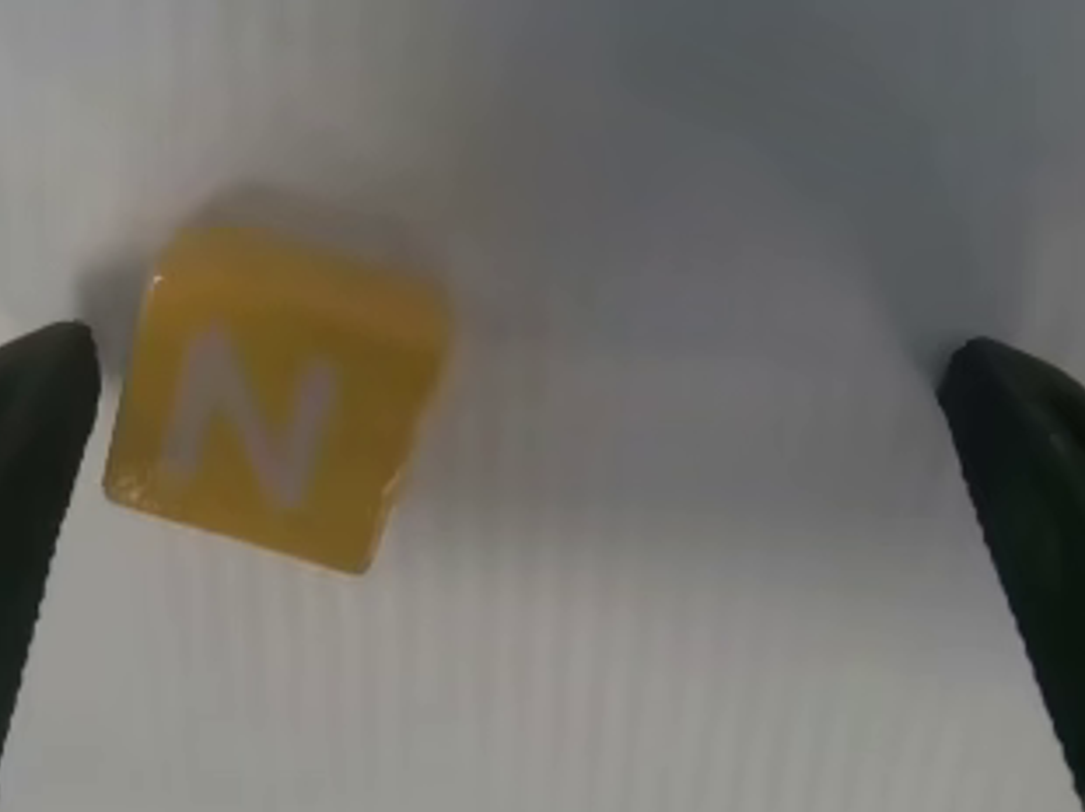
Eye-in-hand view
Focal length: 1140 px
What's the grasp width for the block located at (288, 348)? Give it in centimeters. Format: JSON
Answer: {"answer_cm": 2.8}
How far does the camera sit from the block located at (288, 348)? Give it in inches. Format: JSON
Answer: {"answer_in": 4.3}
